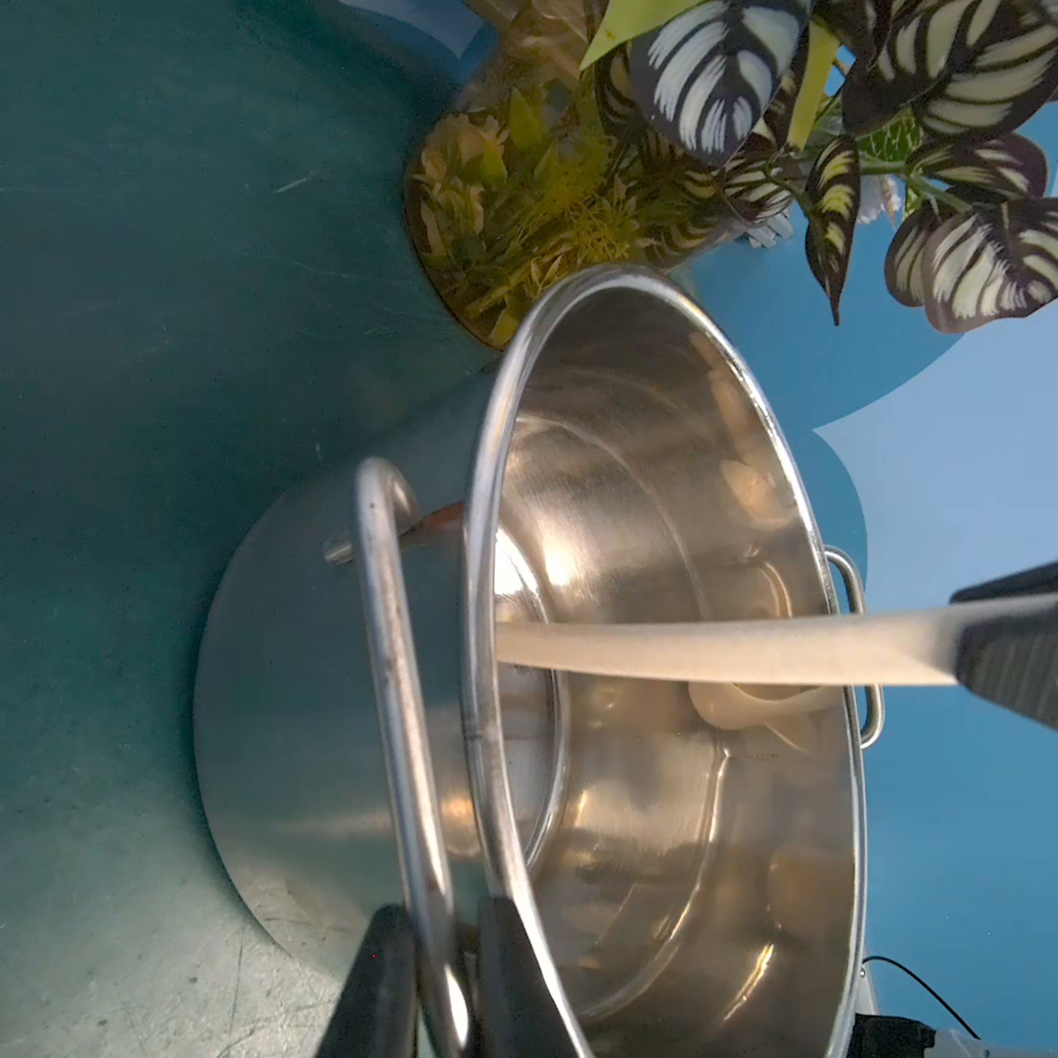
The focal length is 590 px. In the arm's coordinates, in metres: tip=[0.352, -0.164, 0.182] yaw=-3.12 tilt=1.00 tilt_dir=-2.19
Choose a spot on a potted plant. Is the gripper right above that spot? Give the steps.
Potted plant: pixel (693, 100)
Going straight down, the gripper lands at: (452, 889)
Offset right in the picture ≈ 0.096 m
Offset up in the picture ≈ 0.218 m
Picture right, in the arm's axes = (cos(yaw), sin(yaw)) = (cos(-3.12), sin(-3.12)) = (-1.000, -0.022)
Picture up, in the arm's axes = (-sin(yaw), cos(yaw)) = (0.022, -1.000)
Move = offset right × picture right + offset up × picture up = 0.096 × (-1.000, -0.022) + 0.218 × (0.022, -1.000) = (-0.091, -0.220) m
Target = tip + move = (0.352, -0.164) + (-0.091, -0.220) = (0.261, -0.384) m
Distance to move = √((-0.091)² + (-0.220)²) = 0.238 m
Lined up (within 0.02 m)? 0.238 ≥ 0.02, so no
